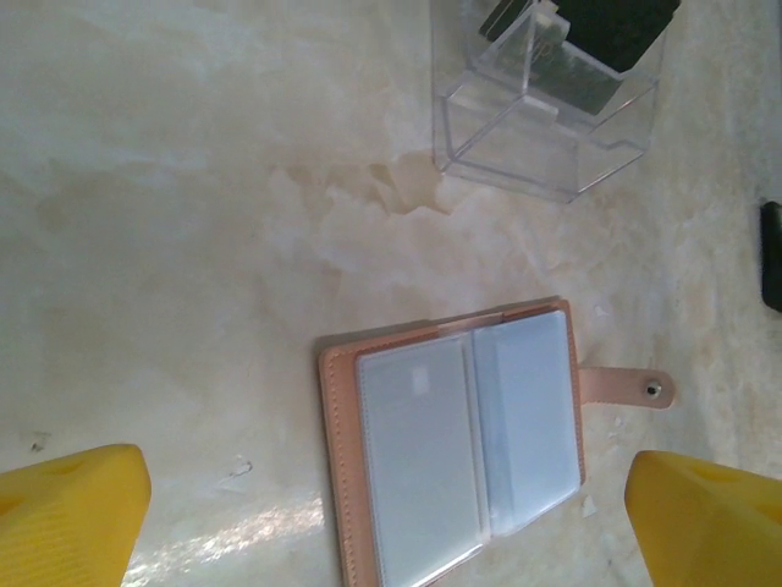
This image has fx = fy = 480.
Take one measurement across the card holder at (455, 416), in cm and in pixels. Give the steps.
Real span: about 10.2 cm
Edges: (472, 317), (520, 530)
Apparent span = sqrt((520 - 472)^2 + (530 - 317)^2) = 218 px
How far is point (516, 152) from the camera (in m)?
0.241
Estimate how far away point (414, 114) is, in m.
0.206
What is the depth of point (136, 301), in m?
0.138
